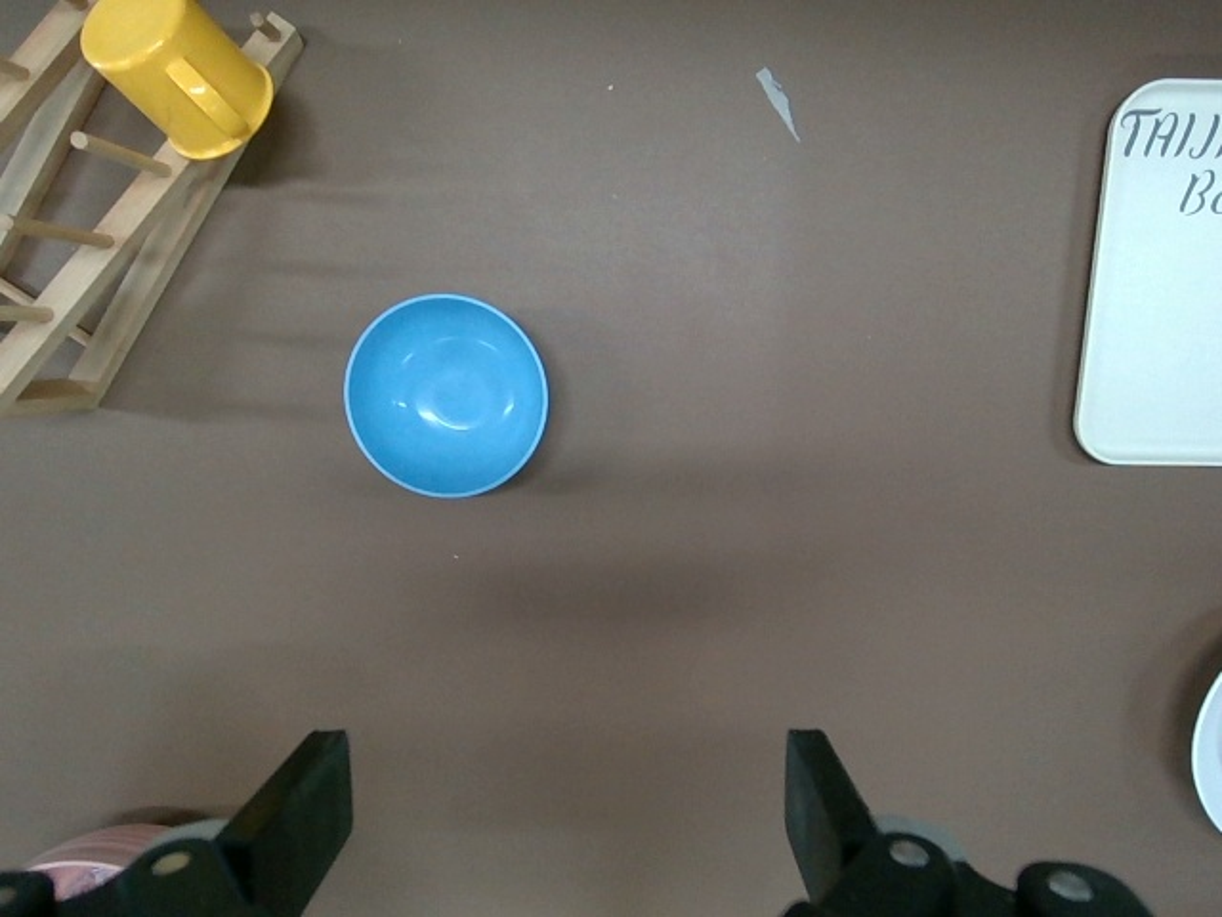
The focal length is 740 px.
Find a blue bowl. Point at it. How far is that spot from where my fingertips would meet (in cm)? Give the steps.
Where the fingertips would meet: pixel (570, 746), depth ≈ 16.4 cm
Blue bowl: pixel (443, 383), depth ≈ 52.6 cm
Forward = object depth − fingertip depth = 52.6 − 16.4 = 36.2 cm
Right of the fingertips ≈ -11.3 cm
Down from the fingertips ≈ -12.2 cm
Distance = √(forward² + right² + down²) = √(36.2² + (-11.3)² + (-12.2)²) = 39.8 cm
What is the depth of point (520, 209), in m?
0.519
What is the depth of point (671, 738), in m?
0.587
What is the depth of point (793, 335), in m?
0.535
